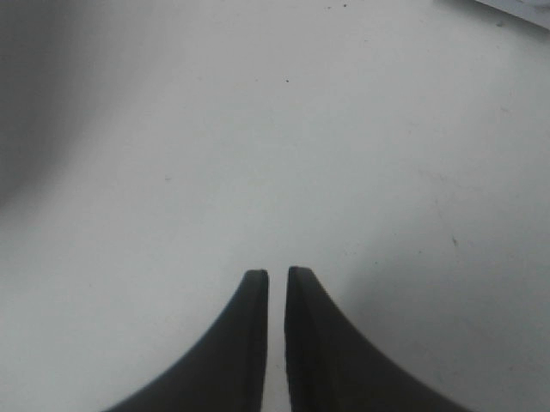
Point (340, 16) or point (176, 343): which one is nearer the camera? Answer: Point (176, 343)
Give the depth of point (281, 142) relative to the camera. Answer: ~9.4 in
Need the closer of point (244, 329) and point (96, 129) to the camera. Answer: Point (244, 329)
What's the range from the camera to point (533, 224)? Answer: ~8.4 in
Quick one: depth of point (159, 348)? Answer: ~8.7 in
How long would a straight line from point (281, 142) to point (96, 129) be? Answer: ~4.4 in
